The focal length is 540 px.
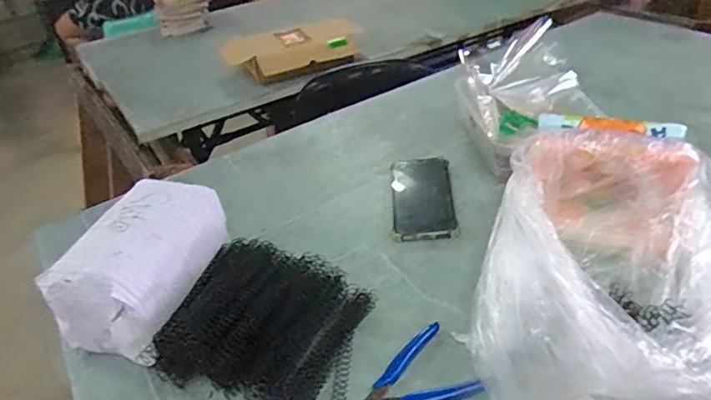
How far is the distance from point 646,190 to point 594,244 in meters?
0.074

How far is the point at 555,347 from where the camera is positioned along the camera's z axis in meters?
0.435

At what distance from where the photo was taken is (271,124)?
151.2 cm

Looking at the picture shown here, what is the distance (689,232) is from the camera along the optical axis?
525 millimetres

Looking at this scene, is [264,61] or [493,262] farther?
[264,61]

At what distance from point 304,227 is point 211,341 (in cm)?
23.2

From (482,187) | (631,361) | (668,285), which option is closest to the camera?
(631,361)

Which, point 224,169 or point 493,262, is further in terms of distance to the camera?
point 224,169

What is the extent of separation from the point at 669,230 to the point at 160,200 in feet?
1.744

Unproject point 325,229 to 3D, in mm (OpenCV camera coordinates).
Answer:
(-39, 39, 713)

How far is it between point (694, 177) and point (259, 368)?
0.455 meters

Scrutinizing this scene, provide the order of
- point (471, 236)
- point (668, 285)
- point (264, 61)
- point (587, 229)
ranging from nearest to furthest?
1. point (668, 285)
2. point (587, 229)
3. point (471, 236)
4. point (264, 61)

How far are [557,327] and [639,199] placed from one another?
0.697ft

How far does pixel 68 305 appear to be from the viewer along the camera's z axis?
0.544 meters

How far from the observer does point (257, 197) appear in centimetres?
79.3

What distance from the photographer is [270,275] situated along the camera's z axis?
22.56 inches

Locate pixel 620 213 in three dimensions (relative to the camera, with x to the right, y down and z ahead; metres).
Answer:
(0.281, 0.015, 0.578)

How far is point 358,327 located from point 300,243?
6.73 inches

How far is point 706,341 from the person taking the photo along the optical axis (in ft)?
1.436

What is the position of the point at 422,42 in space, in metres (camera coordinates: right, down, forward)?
(0.205, -0.481, 1.665)

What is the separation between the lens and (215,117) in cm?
144.3

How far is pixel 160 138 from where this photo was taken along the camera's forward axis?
1.419 m

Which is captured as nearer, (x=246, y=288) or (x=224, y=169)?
(x=246, y=288)
